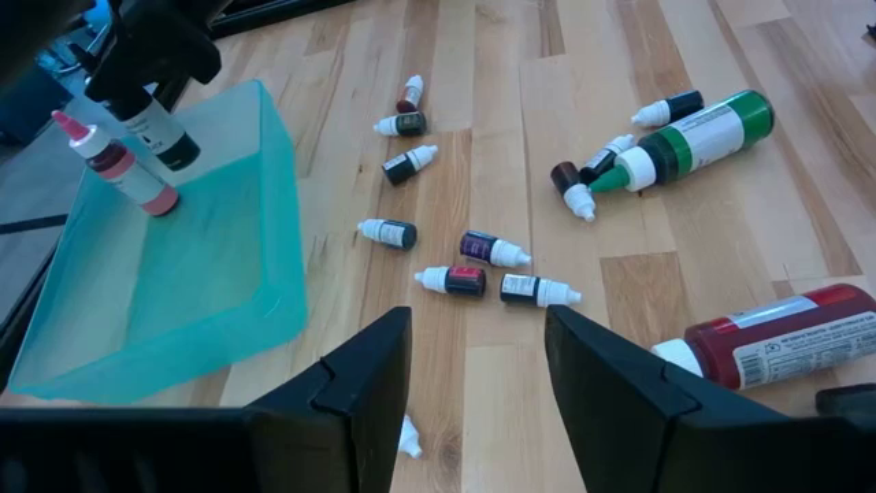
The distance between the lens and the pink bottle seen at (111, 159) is 0.387 metres.
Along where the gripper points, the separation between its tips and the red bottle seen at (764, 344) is 0.082 metres.
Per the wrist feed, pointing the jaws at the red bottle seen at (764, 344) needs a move down.
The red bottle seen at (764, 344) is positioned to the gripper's right.
